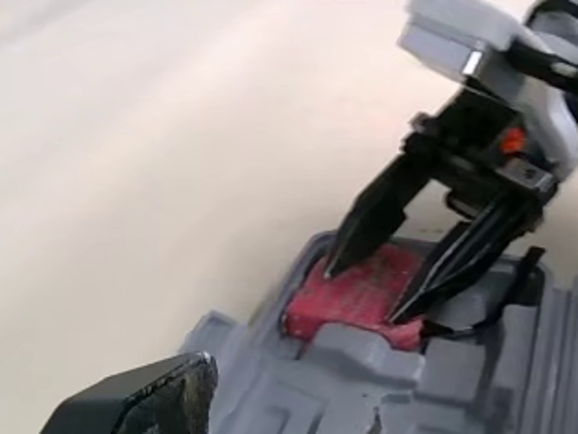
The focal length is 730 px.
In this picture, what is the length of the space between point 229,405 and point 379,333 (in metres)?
0.069

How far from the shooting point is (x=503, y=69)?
281mm

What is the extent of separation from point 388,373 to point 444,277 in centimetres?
4.9

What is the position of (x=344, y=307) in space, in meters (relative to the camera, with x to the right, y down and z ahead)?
(0.024, 0.039, 0.315)

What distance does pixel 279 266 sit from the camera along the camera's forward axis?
368 millimetres

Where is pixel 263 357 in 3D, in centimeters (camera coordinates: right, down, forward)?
(-1.0, 5.8, 30.4)

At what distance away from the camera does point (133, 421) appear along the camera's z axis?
75 mm

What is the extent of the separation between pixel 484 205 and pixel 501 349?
67 millimetres

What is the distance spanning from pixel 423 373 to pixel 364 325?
3.4 centimetres

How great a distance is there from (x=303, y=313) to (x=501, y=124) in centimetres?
11.5

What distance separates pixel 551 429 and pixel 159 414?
20.3cm

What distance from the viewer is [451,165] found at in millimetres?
320

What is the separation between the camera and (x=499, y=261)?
1.092ft

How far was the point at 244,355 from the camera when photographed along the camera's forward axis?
303 millimetres

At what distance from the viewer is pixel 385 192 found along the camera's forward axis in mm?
334

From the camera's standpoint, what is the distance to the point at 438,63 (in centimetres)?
27.9

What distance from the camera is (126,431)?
0.241 feet

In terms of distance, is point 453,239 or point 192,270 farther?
point 192,270

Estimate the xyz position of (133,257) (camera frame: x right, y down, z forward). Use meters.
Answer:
(-0.078, 0.022, 0.390)
